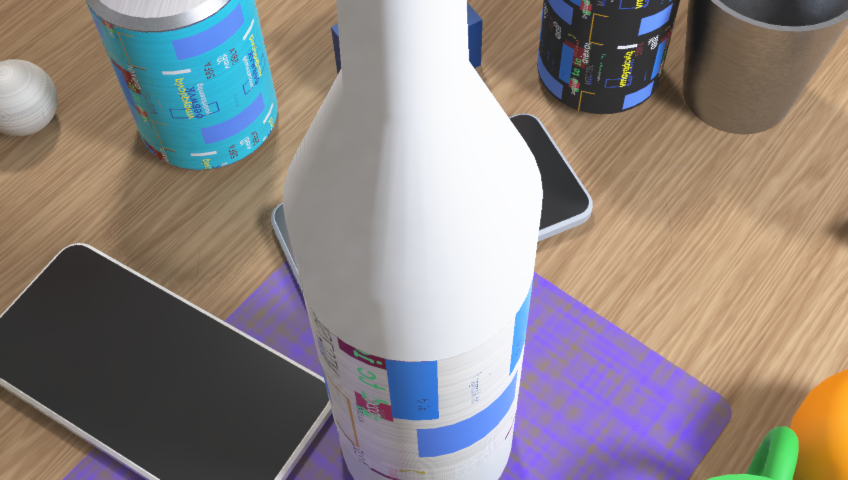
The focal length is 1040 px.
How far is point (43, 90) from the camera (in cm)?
53.8
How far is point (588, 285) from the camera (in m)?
0.502
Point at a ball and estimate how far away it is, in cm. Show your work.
Pixel: (25, 98)
Endpoints: (28, 134), (29, 62)
Span in the image = sqrt((29 - 28)^2 + (134 - 62)^2) = 72 px
True span: about 3.7 cm
Distance = focal length * true span / span in the image = 1040 * 3.7 / 72 = 53.4 cm
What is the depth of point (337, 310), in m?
0.304
